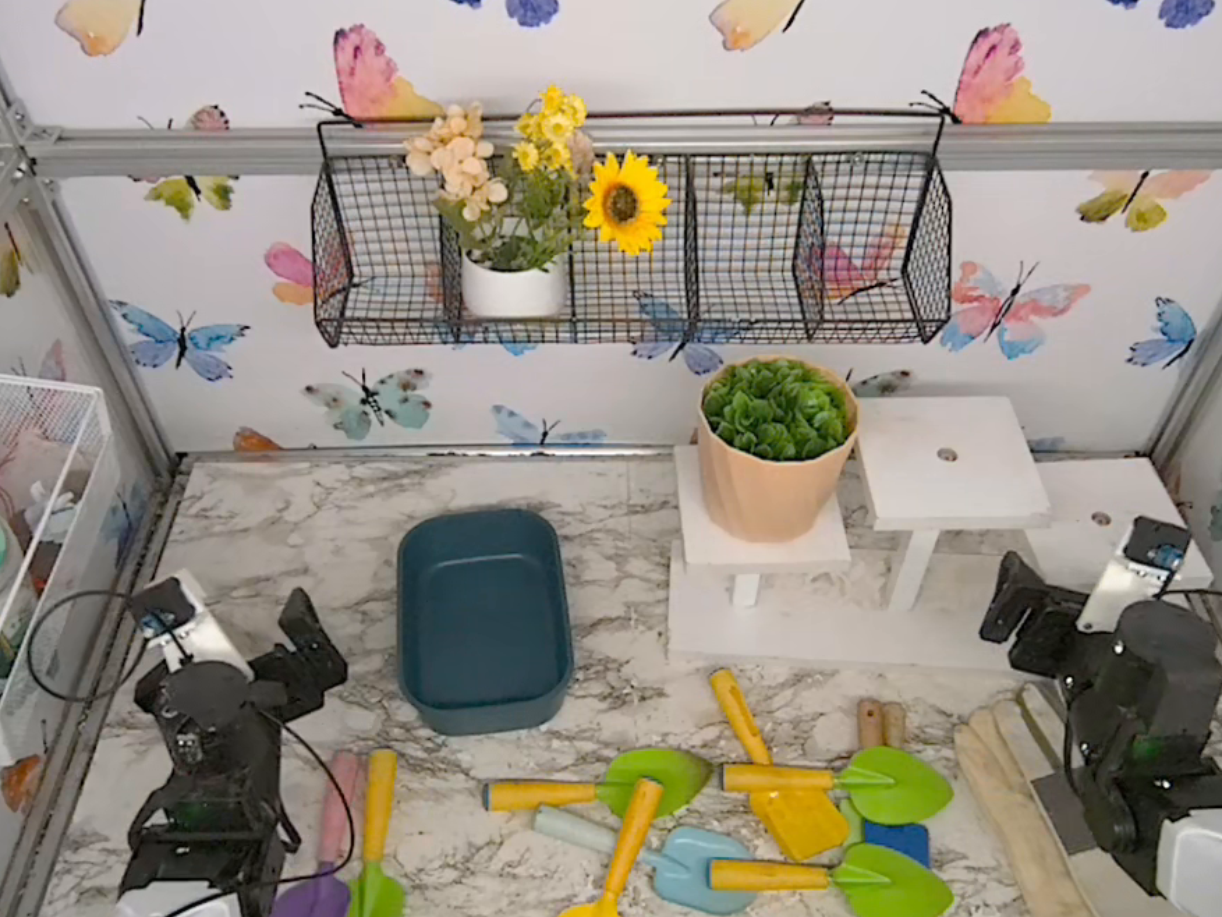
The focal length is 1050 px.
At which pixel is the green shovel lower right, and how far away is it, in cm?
(885, 882), 88.9 cm
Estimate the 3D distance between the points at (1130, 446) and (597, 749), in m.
0.757
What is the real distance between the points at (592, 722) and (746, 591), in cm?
20.5
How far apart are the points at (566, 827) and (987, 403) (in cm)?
54.0
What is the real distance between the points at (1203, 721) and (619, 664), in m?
0.541
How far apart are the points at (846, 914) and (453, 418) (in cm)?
70.1
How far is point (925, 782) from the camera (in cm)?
97.2
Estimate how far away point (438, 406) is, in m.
1.228
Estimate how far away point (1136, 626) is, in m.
0.663
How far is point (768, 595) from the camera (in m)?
1.088
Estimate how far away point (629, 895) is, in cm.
90.4
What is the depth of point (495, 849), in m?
0.931
